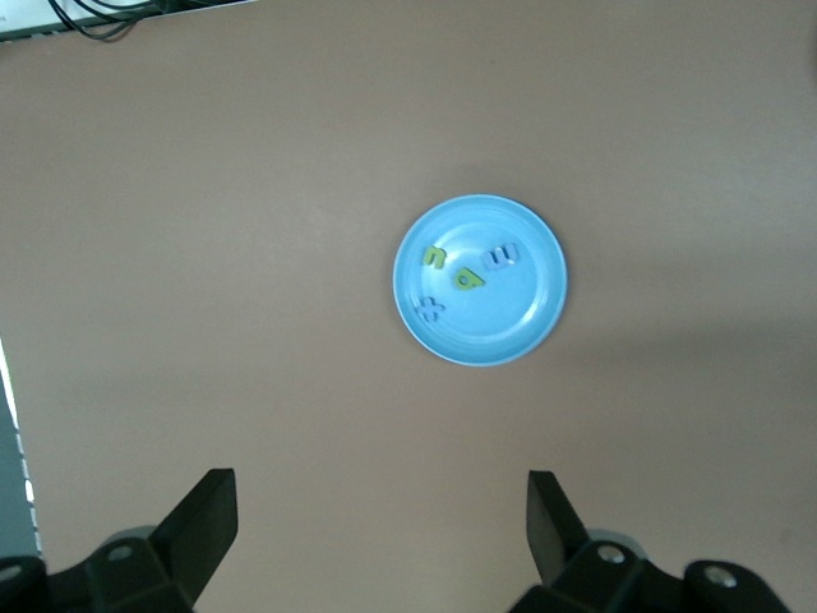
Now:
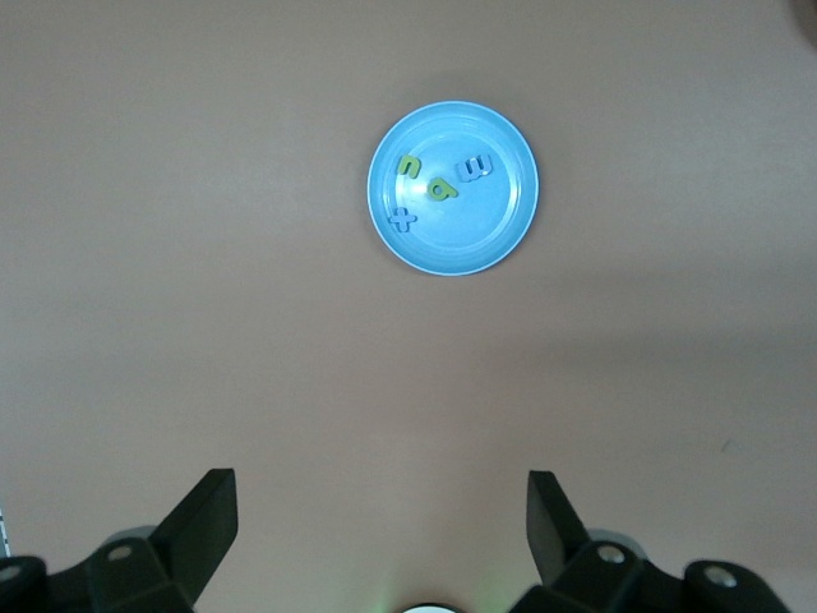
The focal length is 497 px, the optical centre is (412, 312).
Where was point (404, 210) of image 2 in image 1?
[430, 300]
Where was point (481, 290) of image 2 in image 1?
[511, 378]
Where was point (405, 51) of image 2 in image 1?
[428, 145]
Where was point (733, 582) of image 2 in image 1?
on the gripper
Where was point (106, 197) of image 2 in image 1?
[143, 289]
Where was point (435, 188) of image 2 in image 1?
[462, 278]
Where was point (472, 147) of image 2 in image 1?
[498, 237]
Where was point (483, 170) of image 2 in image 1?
[509, 259]
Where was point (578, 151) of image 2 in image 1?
[607, 238]
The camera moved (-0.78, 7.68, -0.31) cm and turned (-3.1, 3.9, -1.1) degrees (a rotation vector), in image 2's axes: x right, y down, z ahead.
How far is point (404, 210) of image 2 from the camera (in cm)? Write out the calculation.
Match in image 1: (430, 300)
Lens distortion: small
With the camera's turn undone = (430, 300) rotated by (3.1, -3.9, 1.1) degrees = (397, 273)
Parallax in y = 273 - 210 = 63 px
Pixels from centre = 273 - 312 = -39 px
Depth = (focal length * move down - pixels from centre * move ahead) / parallax = (497 * 7.68 - (-39) * (-0.31)) / 63 = (3816.96 - 12.09) / 63 = 3804.87 / 63 = 60.4 cm
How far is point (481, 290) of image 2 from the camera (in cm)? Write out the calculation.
Match in image 1: (511, 378)
Lens distortion: small
With the camera's turn undone = (511, 378) rotated by (3.1, -3.9, 1.1) degrees = (475, 352)
Parallax in y = 352 - 290 = 62 px
Pixels from centre = 352 - 312 = 40 px
Depth = (focal length * move down - pixels from centre * move ahead) / parallax = (497 * 7.68 - 40 * (-0.31)) / 62 = (3816.96 - (-12.4)) / 62 = 3829.36 / 62 = 61.8 cm
